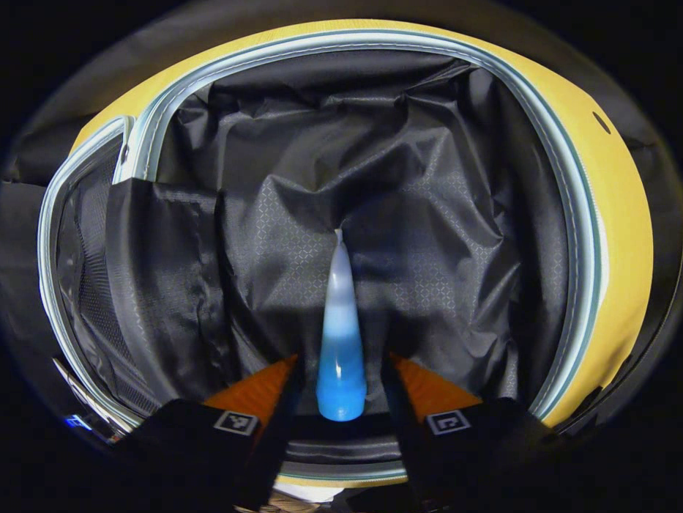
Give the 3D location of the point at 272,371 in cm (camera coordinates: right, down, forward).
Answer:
(-3.8, 7.1, 10.9)

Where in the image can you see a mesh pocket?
(89, 287)

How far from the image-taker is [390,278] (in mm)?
134

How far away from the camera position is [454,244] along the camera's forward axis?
0.132 metres

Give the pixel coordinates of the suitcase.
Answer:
(572,206)

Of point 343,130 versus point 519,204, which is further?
point 343,130

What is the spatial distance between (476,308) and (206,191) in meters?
0.188

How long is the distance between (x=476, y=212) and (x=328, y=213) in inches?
3.71

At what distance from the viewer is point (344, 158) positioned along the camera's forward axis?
5.14 inches

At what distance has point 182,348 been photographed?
0.092 metres

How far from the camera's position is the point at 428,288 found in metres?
0.133

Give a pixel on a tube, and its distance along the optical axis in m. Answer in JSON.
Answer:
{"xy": [340, 346], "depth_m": 0.118}

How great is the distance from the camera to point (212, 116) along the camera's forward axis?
11.5 centimetres

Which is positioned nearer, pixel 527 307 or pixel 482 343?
pixel 527 307

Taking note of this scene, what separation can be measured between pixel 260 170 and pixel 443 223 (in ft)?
0.398

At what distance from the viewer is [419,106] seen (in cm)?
12.4

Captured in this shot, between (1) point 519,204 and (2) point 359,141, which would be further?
(2) point 359,141

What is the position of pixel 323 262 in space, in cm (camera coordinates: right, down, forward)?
(-1.0, 0.4, 13.4)

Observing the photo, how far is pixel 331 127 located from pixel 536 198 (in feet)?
0.439

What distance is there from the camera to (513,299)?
0.400 feet
